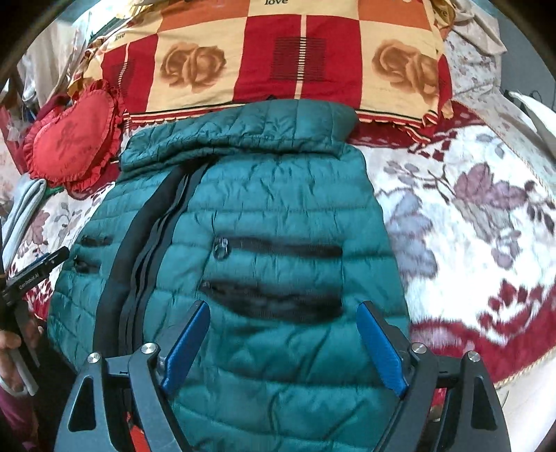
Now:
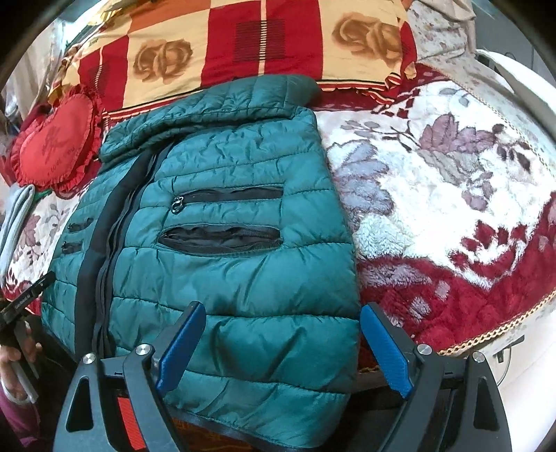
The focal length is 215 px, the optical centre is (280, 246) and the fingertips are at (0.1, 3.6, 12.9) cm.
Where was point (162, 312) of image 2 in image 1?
[206, 369]
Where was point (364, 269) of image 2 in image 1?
[409, 333]
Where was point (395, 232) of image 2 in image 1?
[436, 295]
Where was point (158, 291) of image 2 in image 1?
[204, 349]
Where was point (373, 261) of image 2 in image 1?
[417, 326]
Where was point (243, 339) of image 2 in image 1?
[304, 407]
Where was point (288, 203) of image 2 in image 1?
[349, 268]
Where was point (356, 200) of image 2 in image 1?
[404, 260]
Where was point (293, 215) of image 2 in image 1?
[354, 282]
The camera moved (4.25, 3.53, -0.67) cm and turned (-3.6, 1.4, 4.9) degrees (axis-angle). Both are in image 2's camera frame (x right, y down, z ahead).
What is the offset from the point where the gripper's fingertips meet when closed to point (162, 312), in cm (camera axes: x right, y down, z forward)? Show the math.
In image 1: (206, 369)
Lens distortion: too large to triangulate
Depth ≈ 14.1 cm
Right of the camera ≈ -9.0 cm
Down from the camera ≈ 5.1 cm
Offset = (right, down, depth) − fingertips = (-9.0, 5.1, 14.1) − (0.1, 3.6, 12.9) = (-9.1, 1.5, 1.2) cm
Between the fingers? no
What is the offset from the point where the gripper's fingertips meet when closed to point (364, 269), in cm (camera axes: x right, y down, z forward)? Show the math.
In image 1: (409, 333)
Lens distortion: too large to triangulate
Depth ≈ 15.7 cm
Right of the camera ≈ 6.6 cm
Down from the camera ≈ 1.8 cm
Offset = (right, down, depth) − fingertips = (6.6, 1.8, 15.7) − (0.1, 3.6, 12.9) = (6.5, -1.8, 2.8) cm
Between the fingers? no
